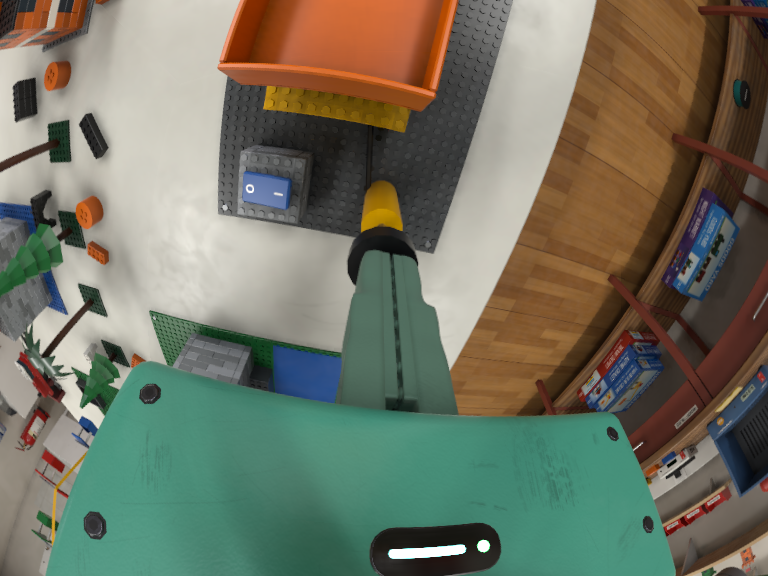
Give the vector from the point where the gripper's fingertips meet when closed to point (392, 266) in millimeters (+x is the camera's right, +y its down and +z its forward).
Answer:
(3, 8, -28)

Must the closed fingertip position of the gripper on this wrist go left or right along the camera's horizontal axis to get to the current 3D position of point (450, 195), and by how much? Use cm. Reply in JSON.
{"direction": "right", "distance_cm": 5.2}

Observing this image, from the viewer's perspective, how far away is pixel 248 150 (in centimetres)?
18.0

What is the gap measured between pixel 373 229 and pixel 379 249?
0.033 ft

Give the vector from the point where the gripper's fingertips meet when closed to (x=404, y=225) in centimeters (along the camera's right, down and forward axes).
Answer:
(1.6, -3.4, 9.6)

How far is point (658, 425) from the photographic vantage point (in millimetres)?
756

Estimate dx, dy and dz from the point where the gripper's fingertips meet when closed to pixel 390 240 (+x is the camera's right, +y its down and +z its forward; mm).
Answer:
(2, -4, -19)

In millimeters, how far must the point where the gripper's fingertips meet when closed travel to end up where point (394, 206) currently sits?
45

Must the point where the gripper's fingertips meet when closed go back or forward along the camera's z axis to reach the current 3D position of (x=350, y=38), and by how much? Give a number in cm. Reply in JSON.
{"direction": "back", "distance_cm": 4.7}

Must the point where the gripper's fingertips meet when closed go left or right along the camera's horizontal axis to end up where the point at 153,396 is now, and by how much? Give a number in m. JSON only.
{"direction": "left", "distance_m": 0.038}

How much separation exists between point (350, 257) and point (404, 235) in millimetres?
26

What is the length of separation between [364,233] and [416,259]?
0.026m

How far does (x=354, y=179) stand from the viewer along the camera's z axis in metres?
0.219

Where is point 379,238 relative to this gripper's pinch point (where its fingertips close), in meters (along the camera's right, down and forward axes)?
(-0.002, -0.005, -0.020)

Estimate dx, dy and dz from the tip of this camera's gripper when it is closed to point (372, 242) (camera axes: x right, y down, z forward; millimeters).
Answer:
(-5, -3, -19)

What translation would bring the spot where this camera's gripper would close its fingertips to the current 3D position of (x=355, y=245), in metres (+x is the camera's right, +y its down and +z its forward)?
(-0.013, -0.002, -0.017)

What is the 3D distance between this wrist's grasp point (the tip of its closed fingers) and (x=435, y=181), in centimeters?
10.7

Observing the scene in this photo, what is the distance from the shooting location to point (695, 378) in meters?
0.647

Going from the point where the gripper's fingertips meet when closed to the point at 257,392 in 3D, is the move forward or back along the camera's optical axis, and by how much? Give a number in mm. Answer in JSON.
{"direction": "back", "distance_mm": 100}

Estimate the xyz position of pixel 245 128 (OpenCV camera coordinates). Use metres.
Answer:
(-0.105, -0.121, 0.190)
